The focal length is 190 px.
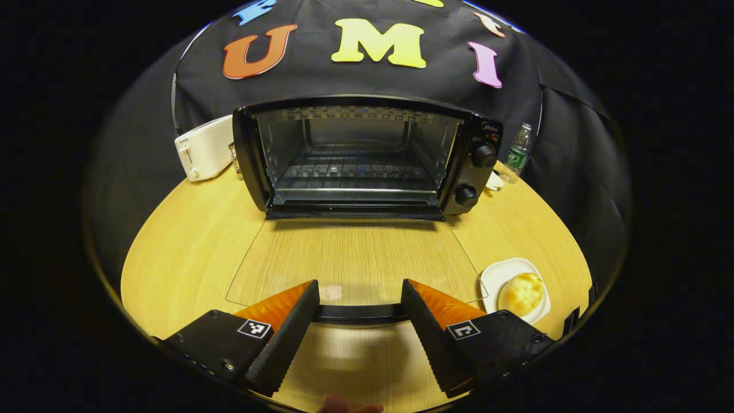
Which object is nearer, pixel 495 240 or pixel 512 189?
pixel 495 240

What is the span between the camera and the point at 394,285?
0.600ft

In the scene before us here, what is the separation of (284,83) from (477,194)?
664mm

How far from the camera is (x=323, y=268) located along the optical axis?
19.8 cm

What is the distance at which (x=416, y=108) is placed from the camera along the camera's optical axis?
0.15 meters

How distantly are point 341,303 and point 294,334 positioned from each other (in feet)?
0.30

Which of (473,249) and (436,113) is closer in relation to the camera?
(436,113)

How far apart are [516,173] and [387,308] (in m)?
0.51

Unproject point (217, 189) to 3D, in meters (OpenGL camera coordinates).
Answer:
(-0.355, 0.059, -0.324)

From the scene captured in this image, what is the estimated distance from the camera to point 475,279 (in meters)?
0.18

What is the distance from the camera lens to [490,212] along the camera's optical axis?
0.29 metres

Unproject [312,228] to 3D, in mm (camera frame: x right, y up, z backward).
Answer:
(-78, -27, -249)

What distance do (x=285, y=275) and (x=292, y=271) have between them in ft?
0.04

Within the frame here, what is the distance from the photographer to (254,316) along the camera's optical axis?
7.6 cm

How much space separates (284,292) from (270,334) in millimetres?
55

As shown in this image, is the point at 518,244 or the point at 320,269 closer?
the point at 320,269

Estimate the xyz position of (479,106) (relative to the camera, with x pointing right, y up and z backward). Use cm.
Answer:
(43.6, 46.6, -50.5)

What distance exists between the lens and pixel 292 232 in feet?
0.79

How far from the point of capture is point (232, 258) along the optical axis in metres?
0.19

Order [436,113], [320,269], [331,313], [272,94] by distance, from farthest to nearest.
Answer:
1. [272,94]
2. [320,269]
3. [436,113]
4. [331,313]

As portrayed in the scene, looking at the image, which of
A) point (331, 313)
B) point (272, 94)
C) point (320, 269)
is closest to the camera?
point (331, 313)

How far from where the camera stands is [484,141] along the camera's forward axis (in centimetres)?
16.1

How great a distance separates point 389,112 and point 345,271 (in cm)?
19.9
